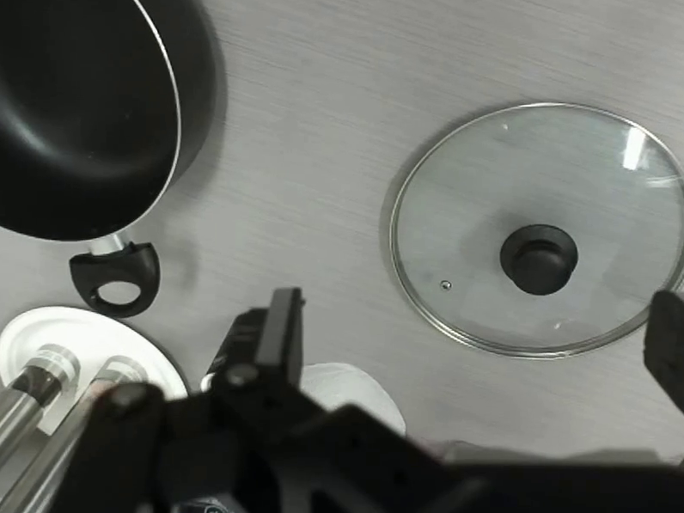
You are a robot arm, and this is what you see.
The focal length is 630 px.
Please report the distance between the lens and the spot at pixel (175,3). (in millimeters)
456
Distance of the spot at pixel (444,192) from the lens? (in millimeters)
533
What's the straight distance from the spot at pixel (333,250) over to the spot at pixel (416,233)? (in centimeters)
8.0
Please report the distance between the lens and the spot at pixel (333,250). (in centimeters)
58.6
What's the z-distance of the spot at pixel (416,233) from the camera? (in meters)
0.558
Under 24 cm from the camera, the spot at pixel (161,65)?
No.
